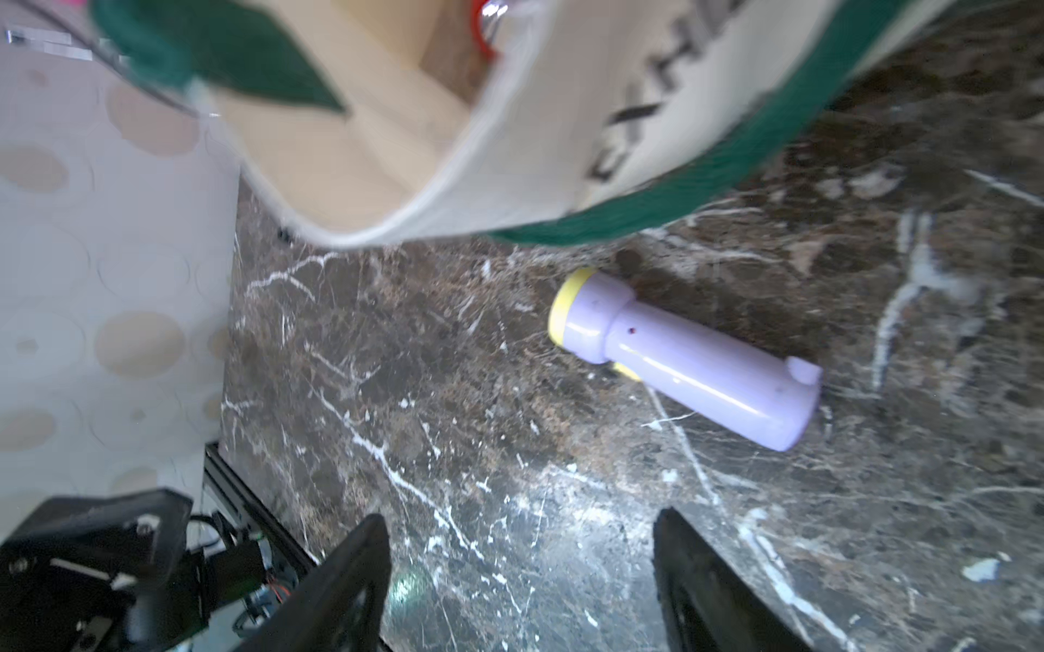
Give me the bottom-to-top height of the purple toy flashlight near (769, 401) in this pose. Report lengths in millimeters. 45
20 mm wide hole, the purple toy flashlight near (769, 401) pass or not nope
